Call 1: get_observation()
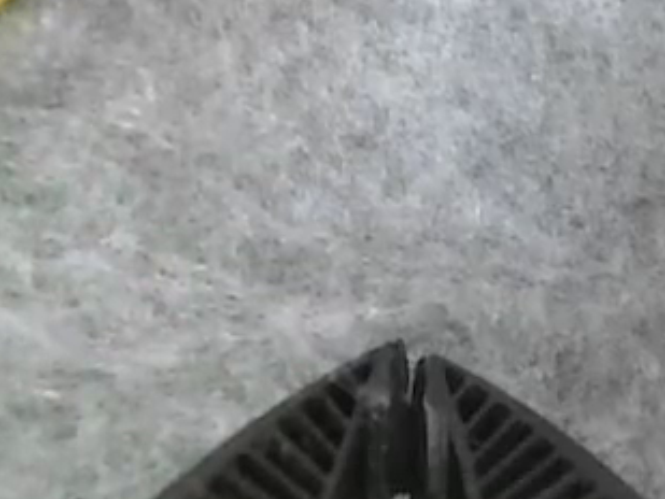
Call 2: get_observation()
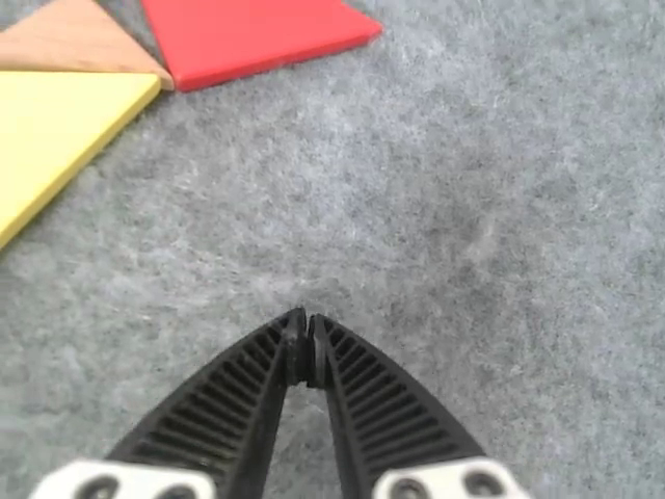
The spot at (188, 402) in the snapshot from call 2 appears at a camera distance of 9 cm.
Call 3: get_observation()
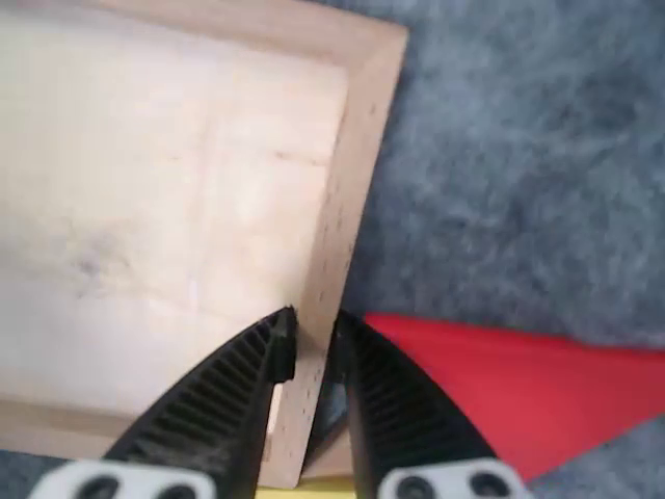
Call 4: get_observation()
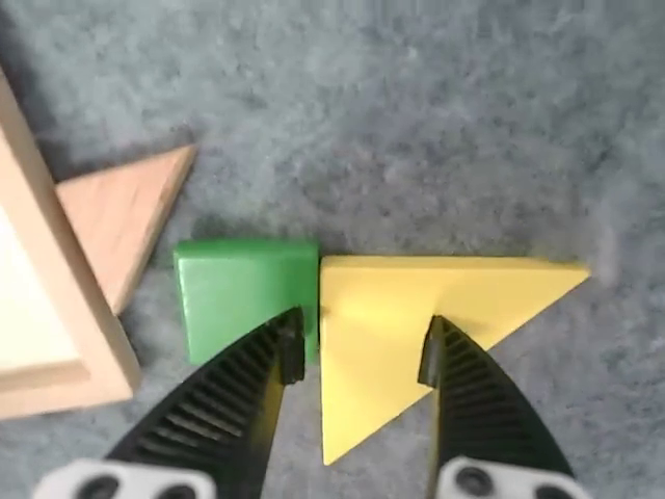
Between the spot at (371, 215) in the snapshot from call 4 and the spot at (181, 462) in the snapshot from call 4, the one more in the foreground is the spot at (181, 462) in the snapshot from call 4.
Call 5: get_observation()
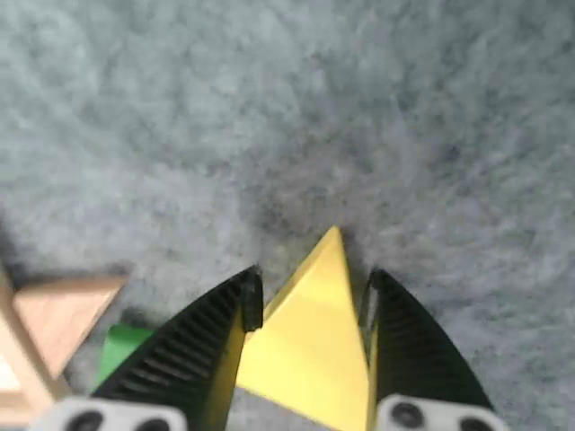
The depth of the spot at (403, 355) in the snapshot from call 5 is 9 cm.
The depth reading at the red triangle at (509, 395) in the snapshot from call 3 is 13 cm.
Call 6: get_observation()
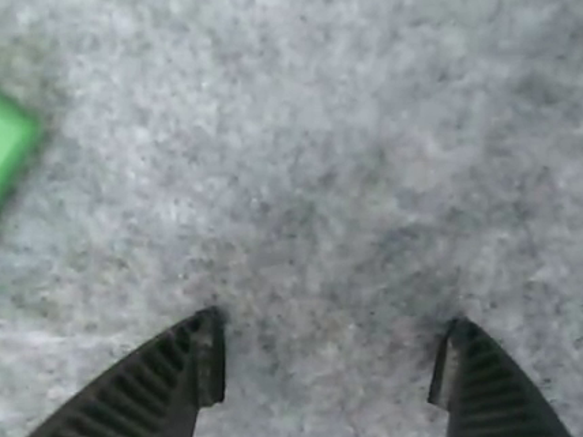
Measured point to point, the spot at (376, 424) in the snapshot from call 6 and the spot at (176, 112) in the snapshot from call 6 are 7 cm apart.
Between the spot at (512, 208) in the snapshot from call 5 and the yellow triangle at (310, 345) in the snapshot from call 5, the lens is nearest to the spot at (512, 208) in the snapshot from call 5.
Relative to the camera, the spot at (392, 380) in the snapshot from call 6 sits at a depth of 12 cm.
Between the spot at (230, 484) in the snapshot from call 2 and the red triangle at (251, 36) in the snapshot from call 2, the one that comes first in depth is the spot at (230, 484) in the snapshot from call 2.
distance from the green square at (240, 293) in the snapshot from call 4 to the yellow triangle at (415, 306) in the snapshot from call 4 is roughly 5 cm
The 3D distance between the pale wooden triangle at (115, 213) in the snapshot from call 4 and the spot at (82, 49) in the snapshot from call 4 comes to 4 cm.
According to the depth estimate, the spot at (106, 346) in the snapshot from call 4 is 12 cm from the camera.
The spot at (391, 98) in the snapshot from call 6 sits 11 cm from the camera.
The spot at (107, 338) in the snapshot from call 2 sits 13 cm from the camera.
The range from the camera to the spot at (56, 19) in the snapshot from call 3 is 10 cm.
